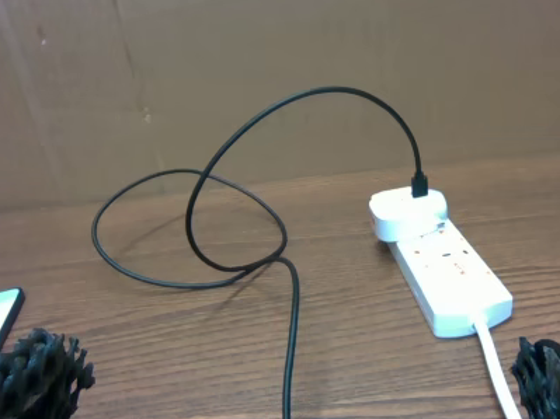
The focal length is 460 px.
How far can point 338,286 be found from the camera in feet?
1.347

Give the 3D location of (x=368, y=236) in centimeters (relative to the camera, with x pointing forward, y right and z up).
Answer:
(47.9, 9.4, -2.8)

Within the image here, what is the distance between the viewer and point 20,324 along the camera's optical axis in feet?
1.401

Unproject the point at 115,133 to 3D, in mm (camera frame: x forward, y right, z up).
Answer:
(613, -217, 101)

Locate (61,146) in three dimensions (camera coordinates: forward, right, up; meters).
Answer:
(0.623, -0.292, 0.085)

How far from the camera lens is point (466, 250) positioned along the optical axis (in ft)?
1.283

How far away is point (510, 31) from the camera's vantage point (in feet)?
1.784

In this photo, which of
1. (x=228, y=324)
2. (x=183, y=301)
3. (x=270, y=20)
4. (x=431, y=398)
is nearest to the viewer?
(x=431, y=398)

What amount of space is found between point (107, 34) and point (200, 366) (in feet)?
1.362

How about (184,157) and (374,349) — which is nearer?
(374,349)

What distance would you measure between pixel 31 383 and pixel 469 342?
31.5 centimetres

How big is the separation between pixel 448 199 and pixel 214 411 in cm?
35.4

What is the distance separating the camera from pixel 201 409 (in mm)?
314

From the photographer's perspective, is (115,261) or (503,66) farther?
(503,66)

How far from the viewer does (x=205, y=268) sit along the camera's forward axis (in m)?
0.467

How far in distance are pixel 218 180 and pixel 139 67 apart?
0.176 metres

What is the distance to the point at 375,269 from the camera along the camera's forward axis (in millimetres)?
424

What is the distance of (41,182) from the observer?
2.133ft

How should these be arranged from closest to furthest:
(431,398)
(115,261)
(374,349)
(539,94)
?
(431,398)
(374,349)
(115,261)
(539,94)

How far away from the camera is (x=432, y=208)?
1.344 ft

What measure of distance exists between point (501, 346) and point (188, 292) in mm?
270

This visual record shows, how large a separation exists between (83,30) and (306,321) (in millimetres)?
438
